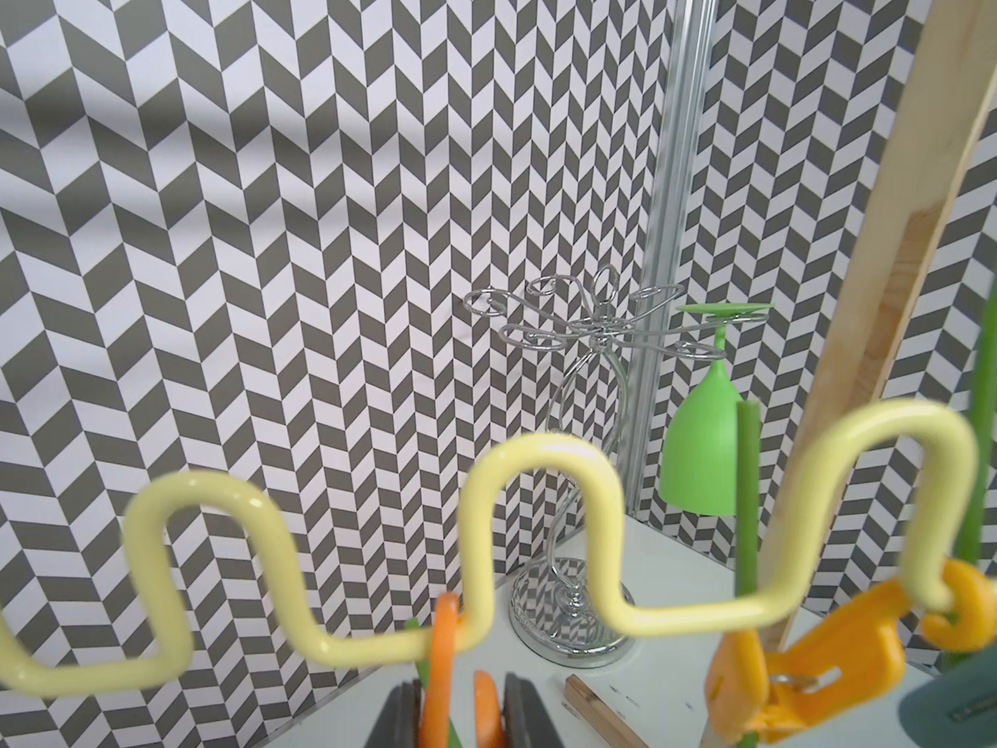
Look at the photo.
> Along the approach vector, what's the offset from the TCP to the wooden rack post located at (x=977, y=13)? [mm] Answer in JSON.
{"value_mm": 148}
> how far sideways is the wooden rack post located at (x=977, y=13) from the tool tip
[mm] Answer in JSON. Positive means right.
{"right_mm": 190}
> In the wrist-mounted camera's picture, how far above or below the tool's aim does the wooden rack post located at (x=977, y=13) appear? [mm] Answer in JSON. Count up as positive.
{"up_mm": 135}
